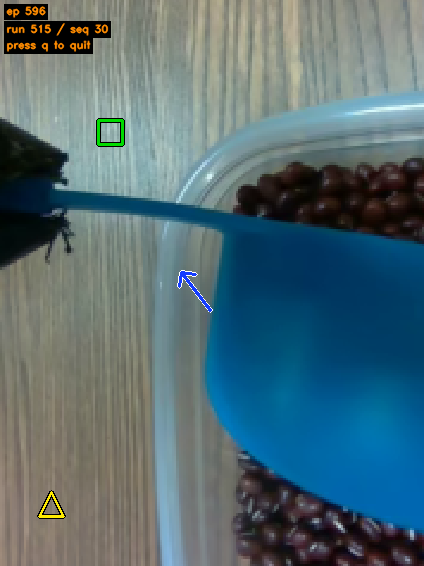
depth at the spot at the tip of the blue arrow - 22 cm.
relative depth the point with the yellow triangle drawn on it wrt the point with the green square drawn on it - 4 cm.
